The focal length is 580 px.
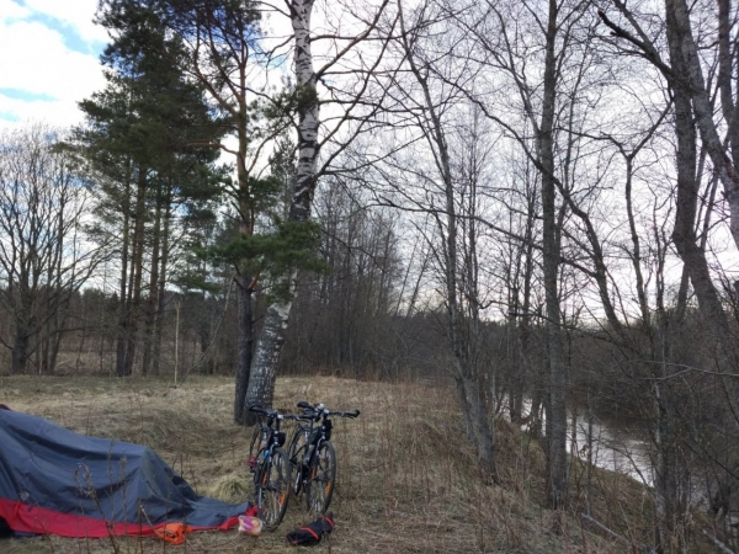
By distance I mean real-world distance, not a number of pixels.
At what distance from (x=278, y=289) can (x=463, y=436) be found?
3.64 metres

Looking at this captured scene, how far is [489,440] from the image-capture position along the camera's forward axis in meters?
7.18

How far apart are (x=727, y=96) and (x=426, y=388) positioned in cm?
712

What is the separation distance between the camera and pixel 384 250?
23938 mm

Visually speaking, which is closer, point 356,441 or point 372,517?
point 372,517

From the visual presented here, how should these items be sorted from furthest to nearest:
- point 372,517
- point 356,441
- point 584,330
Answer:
point 356,441 → point 584,330 → point 372,517

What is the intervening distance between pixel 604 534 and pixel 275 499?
3226 mm

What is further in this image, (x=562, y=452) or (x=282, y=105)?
(x=282, y=105)

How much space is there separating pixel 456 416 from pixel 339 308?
16.7 metres

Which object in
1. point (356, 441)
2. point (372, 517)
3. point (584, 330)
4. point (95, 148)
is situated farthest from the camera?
point (95, 148)

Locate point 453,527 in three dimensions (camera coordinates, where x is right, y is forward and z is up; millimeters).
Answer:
(702, 4801, -2086)

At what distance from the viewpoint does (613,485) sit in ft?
20.7

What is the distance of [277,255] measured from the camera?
802 centimetres

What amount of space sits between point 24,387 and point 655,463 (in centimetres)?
1370

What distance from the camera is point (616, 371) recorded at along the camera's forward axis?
19.1ft

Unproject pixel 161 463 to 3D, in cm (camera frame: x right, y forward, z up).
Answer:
(-187, 520, -168)

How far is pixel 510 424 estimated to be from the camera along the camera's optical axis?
9805mm

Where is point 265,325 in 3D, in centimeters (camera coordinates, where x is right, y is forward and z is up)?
(-162, 897, -76)

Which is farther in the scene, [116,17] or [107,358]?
[107,358]

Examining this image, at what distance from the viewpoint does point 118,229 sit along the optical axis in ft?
66.6

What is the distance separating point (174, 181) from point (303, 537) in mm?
8462

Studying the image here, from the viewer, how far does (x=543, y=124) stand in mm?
6977

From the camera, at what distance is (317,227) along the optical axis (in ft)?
27.7
